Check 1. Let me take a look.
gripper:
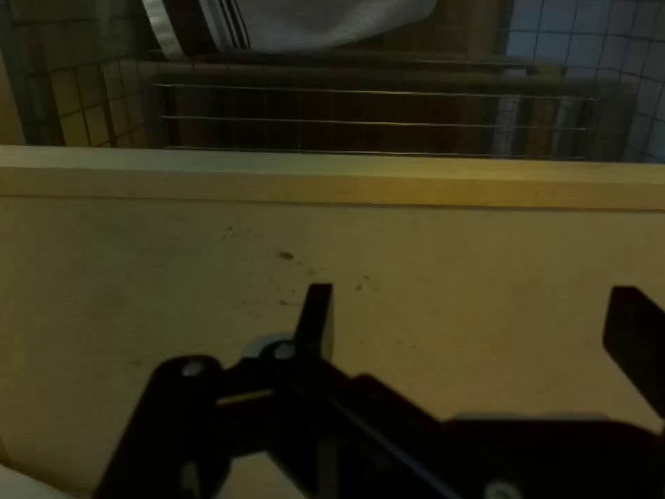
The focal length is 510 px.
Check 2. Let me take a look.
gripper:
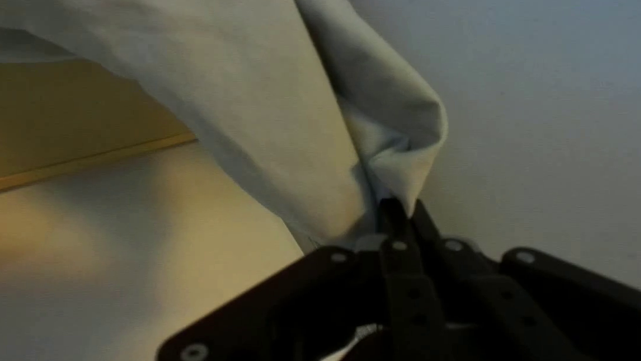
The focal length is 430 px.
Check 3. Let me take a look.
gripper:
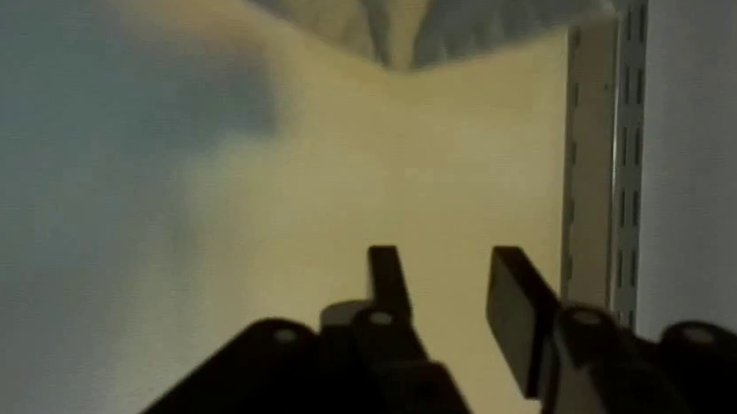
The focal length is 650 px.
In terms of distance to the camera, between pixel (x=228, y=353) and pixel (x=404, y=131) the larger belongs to pixel (x=404, y=131).
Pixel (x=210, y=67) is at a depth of 10.3 inches.
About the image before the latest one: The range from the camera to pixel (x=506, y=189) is 16.8 inches.
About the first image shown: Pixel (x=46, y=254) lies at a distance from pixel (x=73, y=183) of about 1.8 inches.
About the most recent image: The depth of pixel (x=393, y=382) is 3.9 inches.
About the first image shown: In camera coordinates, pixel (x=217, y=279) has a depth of 11.2 inches.
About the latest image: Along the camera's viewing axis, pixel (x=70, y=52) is 9.1 inches out.
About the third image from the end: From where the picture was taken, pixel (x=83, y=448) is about 13.7 inches away.
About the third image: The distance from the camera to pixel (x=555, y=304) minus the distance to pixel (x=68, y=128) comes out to -3.9 inches.
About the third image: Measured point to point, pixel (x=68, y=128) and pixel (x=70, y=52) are 1.1 inches apart.
